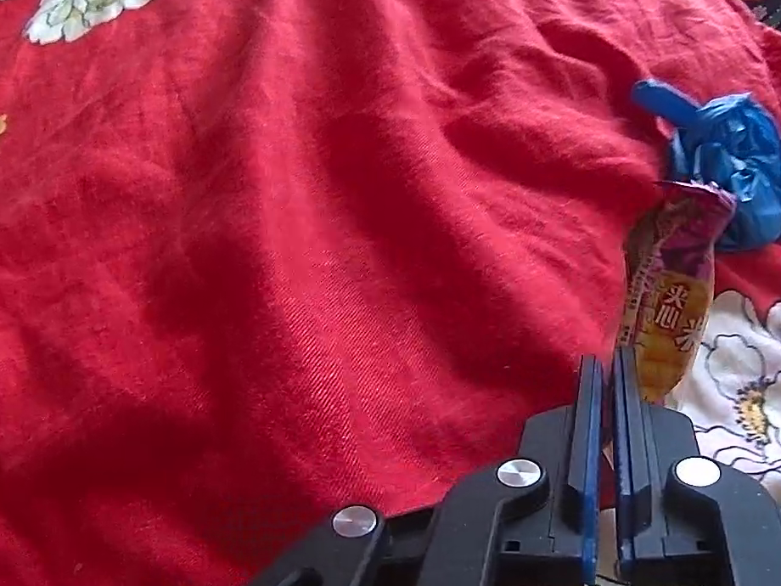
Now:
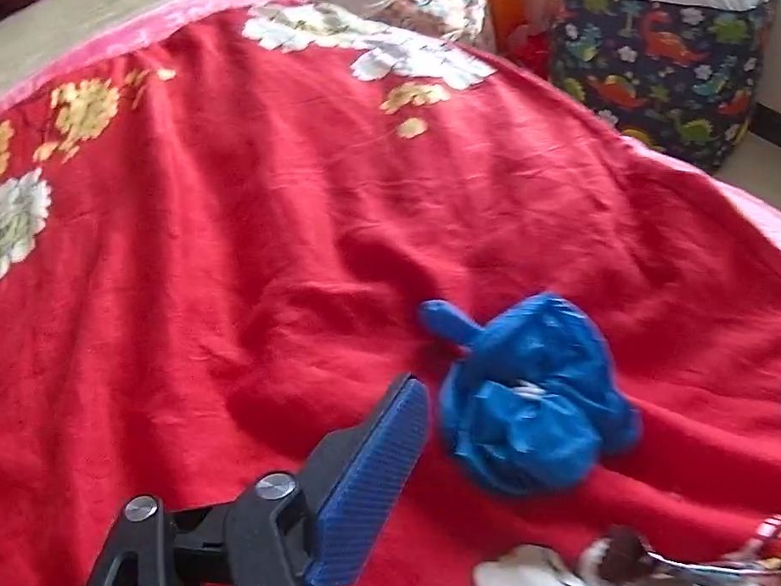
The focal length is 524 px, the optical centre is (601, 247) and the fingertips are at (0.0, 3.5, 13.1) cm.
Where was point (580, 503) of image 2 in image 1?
[767, 266]
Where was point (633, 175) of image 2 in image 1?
[771, 46]
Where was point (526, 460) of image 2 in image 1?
[746, 209]
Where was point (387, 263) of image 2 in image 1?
[597, 49]
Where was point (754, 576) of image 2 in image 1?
out of view
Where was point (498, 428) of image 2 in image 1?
[724, 178]
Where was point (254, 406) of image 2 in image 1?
[483, 130]
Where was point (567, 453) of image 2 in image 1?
[769, 214]
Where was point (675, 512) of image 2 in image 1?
out of view
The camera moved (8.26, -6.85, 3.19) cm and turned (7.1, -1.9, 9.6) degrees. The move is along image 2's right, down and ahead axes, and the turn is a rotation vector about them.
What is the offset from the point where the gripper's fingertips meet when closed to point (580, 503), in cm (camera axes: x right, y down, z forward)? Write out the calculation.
Match in image 1: (767, 266)
Lens distortion: significant, but it mostly cancels in the depth
Without the rotation = (767, 266) rotated by (-7.1, 1.9, -9.6) degrees = (794, 302)
Parallax in x = 794 - 580 = 214 px
Pixels from centre = 794 - 601 = 193 px
Depth = (focal length × move right - pixels from centre × move ahead) / parallax = (524 × 8.26 - 193 × 3.19) / 214 = (4328.24 - 615.67) / 214 = 3712.57 / 214 = 17.3 cm
Right of the camera ≈ -0.8 cm
Down from the camera ≈ 9.2 cm
From the fingertips = (right, down, depth) - fingertips = (-0.8, 9.2, 17.3) - (0.0, 3.5, 13.1) = (-0.8, 5.7, 4.2) cm
Would closing now pinch that exact spot? no
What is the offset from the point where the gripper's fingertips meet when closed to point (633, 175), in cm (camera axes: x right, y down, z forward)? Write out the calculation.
Match in image 1: (771, 46)
Lens distortion: too large to triangulate
Depth by eye ≈ 28.5 cm
Right of the camera = (x - centre x) × depth / focal length = (633 - 601) × 28.5 / 524 = 1.7 cm
Down from the camera = (y - centre y) × depth / focal length = (175 - 247) × 28.5 / 524 = -3.9 cm
From the fingertips = (right, down, depth) - fingertips = (1.7, -3.9, 28.5) - (0.0, 3.5, 13.1) = (1.7, -7.4, 15.4) cm
Would closing now pinch that exact spot? no
